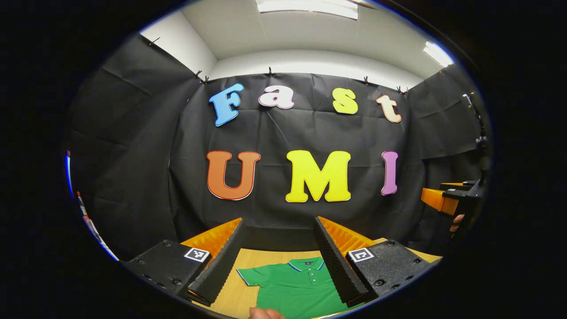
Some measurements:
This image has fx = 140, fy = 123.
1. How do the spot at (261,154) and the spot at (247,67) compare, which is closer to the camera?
spot at (261,154)
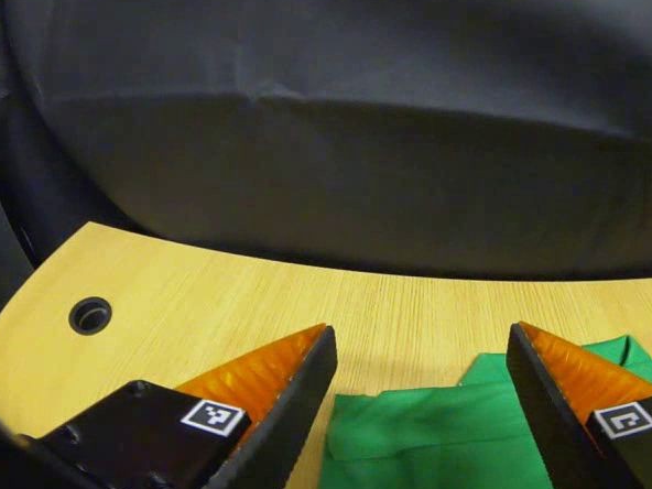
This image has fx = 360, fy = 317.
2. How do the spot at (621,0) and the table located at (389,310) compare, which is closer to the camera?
spot at (621,0)
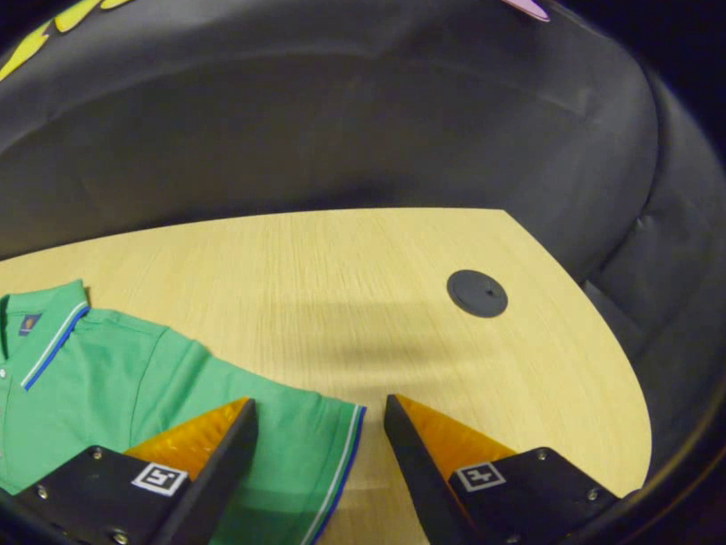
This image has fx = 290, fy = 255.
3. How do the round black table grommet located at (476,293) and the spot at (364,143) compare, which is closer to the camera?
round black table grommet located at (476,293)
